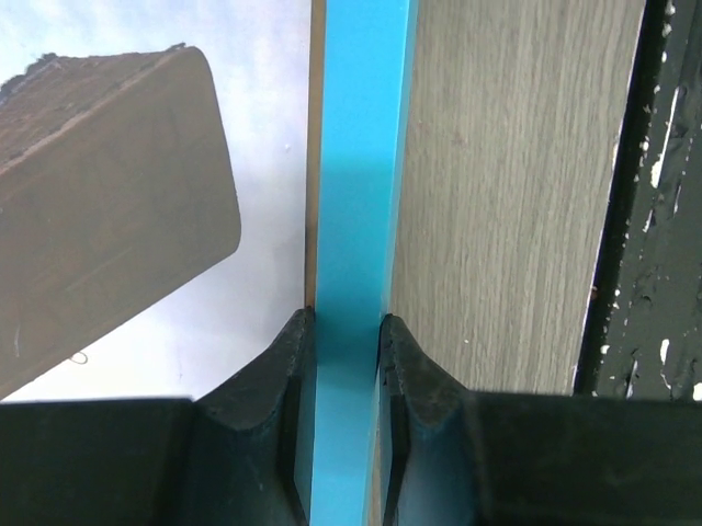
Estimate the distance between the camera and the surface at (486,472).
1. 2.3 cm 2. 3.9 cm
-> 2
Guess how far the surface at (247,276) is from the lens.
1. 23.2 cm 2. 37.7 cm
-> 1
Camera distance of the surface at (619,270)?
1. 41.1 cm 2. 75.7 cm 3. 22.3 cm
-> 3
